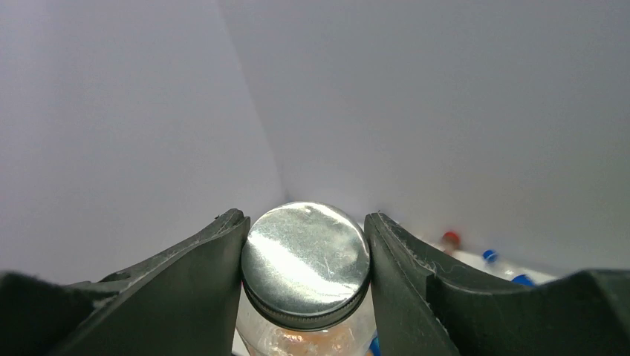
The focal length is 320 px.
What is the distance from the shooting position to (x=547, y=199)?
614 mm

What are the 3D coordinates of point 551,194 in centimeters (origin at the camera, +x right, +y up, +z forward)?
(45.3, -3.3, 60.5)

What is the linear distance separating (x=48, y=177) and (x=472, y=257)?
912 mm

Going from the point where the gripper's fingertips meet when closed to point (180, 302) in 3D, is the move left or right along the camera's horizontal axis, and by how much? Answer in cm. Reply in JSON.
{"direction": "left", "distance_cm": 2.7}

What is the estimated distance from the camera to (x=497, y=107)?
1.912 ft

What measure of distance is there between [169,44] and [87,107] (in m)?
0.233

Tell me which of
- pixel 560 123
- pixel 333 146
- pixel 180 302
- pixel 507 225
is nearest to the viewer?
pixel 180 302

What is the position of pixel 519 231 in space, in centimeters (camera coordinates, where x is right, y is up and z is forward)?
(44.1, -11.6, 68.1)

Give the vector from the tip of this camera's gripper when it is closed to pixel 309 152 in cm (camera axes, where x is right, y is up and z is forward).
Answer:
(-0.7, 9.2, 80.5)

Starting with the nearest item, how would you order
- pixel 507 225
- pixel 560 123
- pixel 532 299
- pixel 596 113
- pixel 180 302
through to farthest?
pixel 532 299 → pixel 180 302 → pixel 596 113 → pixel 560 123 → pixel 507 225

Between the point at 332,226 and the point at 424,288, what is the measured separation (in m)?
0.058

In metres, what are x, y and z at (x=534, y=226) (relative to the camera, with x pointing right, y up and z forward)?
(0.456, -0.101, 0.656)

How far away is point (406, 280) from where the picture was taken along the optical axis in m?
0.086

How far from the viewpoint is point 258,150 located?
3.308 ft

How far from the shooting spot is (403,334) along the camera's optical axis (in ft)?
0.290

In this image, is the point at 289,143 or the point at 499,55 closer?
the point at 499,55

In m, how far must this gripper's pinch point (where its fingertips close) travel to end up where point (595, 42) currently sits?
0.549

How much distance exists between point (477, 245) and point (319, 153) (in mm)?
472

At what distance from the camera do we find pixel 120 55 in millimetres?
665

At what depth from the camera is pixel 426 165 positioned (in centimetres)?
74.0

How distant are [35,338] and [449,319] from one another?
64mm

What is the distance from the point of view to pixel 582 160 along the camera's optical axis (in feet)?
1.787

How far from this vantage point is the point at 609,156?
1.704 ft

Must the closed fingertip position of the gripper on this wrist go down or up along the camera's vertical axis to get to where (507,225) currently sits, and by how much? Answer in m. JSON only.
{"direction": "down", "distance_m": 0.087}

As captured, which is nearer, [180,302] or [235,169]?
[180,302]

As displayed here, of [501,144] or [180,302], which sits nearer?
[180,302]

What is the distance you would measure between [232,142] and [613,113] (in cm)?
81.5
